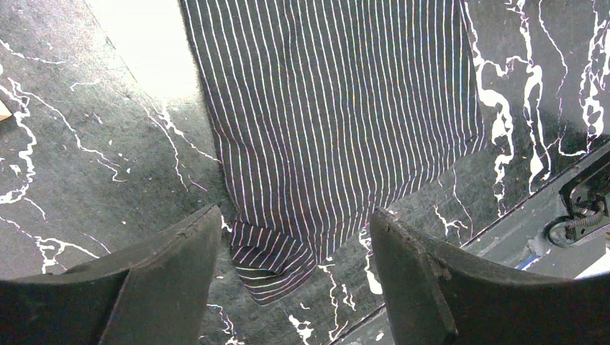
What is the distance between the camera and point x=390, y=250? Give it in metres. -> Its depth is about 0.116 m.
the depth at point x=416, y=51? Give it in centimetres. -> I'd say 20.6 cm.
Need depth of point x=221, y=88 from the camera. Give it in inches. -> About 6.7 in from the camera.
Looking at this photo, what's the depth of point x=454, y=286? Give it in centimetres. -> Estimated at 6.9 cm.
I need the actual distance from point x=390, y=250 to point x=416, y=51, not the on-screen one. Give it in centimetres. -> Around 14.9 cm, point to point.
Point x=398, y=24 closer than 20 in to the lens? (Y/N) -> Y
